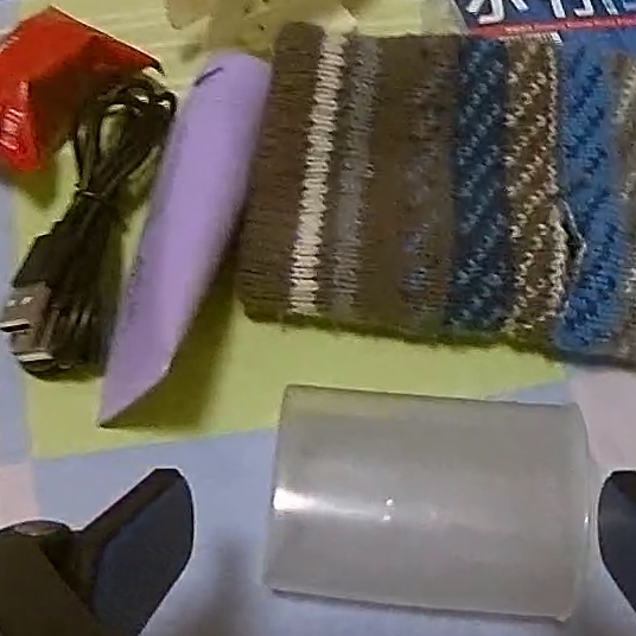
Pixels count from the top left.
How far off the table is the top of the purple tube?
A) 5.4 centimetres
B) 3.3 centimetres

B) 3.3 centimetres

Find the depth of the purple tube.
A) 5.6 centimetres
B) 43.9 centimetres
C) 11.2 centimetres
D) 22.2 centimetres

D) 22.2 centimetres

